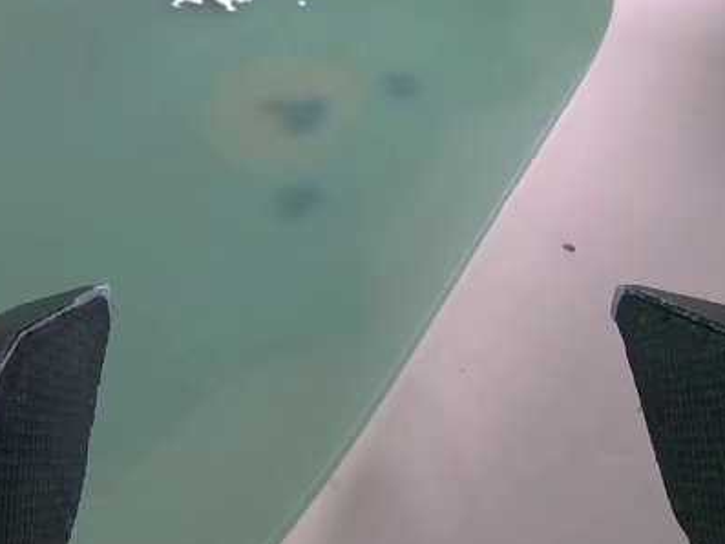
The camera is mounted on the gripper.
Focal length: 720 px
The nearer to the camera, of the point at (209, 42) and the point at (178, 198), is the point at (178, 198).
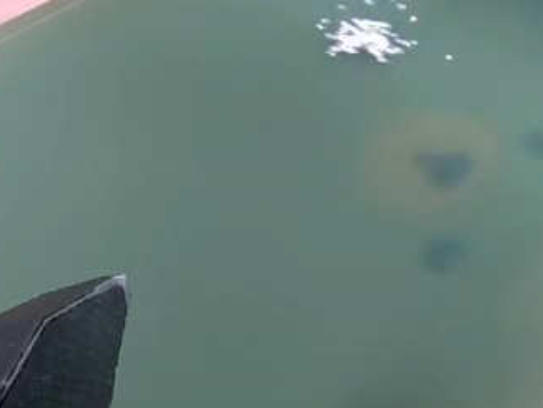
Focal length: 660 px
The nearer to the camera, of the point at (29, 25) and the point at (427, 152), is the point at (427, 152).
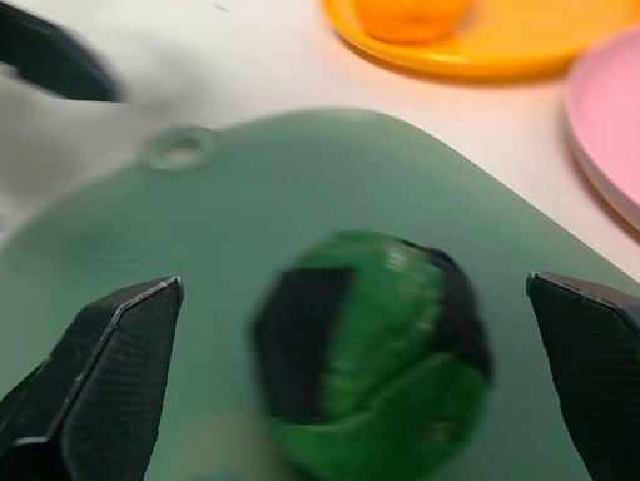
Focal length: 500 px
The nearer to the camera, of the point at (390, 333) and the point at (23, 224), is the point at (390, 333).
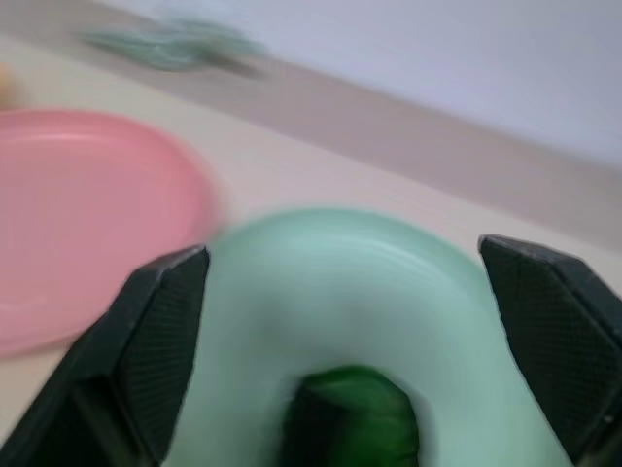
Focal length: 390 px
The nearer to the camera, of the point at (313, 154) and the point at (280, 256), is the point at (280, 256).
